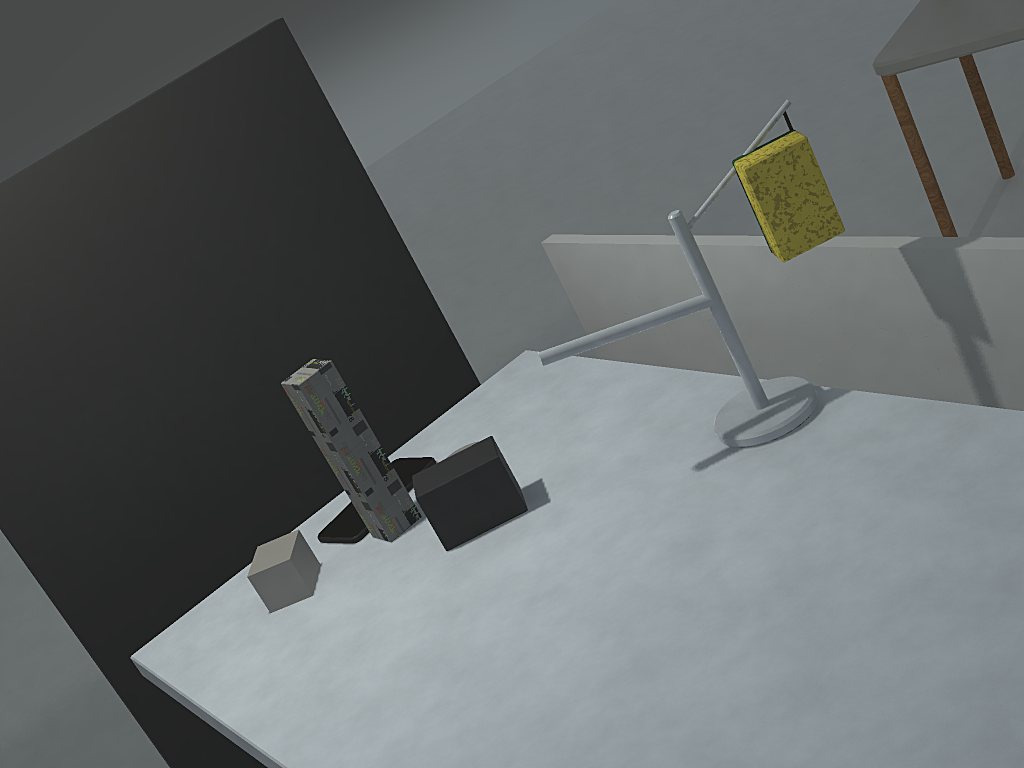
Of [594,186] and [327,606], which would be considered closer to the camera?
[327,606]

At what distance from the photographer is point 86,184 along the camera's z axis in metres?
1.80

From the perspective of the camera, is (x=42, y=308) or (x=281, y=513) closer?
(x=42, y=308)

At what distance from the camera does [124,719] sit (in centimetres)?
304.1

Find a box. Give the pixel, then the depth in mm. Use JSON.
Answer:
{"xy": [351, 449], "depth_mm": 1585}

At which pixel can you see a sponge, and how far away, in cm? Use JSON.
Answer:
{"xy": [788, 195], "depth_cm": 136.7}

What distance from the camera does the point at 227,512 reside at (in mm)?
1932

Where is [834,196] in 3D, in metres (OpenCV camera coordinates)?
(0.794, -0.461, 3.718)

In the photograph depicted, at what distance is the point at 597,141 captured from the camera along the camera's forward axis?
201.80 inches

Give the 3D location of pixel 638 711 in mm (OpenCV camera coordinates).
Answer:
(98, 253, 1166)

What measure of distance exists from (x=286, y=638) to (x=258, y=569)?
90 mm

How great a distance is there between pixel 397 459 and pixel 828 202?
2.110ft

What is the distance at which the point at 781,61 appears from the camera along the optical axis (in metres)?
4.94

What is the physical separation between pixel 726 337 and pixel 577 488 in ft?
0.74

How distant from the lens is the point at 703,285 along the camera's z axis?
141.5cm

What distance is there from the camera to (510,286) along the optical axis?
424.6cm

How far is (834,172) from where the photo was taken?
3859 millimetres

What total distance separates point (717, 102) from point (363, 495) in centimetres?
353.1

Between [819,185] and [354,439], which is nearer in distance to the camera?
[819,185]
